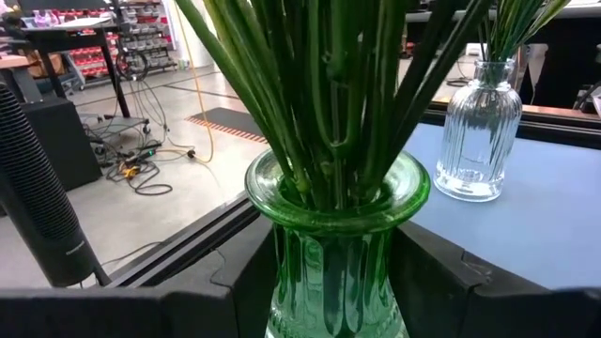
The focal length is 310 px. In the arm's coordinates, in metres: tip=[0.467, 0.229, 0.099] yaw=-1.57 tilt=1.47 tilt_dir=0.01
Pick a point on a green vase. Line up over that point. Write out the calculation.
Green vase: pixel (336, 245)
Spot straight below the gripper: below the picture
Offset right in the picture ≈ -0.001 m
Offset up in the picture ≈ -0.030 m (measured in the arm's xy plane; from this camera angle, the point appears above the landing spot)
Picture right, in the arm's axes = (cos(yaw), sin(yaw)) = (cos(-1.57), sin(-1.57)) = (0.001, -1.000)
Picture up, in the arm's axes = (-sin(yaw), cos(yaw)) = (1.000, 0.001)
Move = offset right × picture right + offset up × picture up = -0.001 × (0.001, -1.000) + (-0.030) × (1.000, 0.001) = (-0.030, 0.001) m
New position = tip + move = (0.467, 0.229) + (-0.030, 0.001) = (0.437, 0.230) m
Distance to move = √((-0.030)² + 0.001²) = 0.030 m
Lined up already (within 0.02 m)? 0.030 ≥ 0.02, so no
